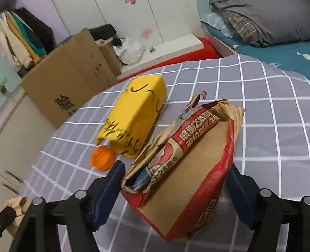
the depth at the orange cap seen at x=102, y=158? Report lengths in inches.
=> 7.2 inches
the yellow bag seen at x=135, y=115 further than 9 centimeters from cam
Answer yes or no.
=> yes
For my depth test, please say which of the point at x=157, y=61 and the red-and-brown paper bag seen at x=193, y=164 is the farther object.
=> the point at x=157, y=61
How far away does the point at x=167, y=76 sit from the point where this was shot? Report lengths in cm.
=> 25.9 centimeters
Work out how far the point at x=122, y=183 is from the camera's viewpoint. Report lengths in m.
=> 0.102 meters
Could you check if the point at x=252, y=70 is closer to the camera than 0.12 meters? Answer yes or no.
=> no
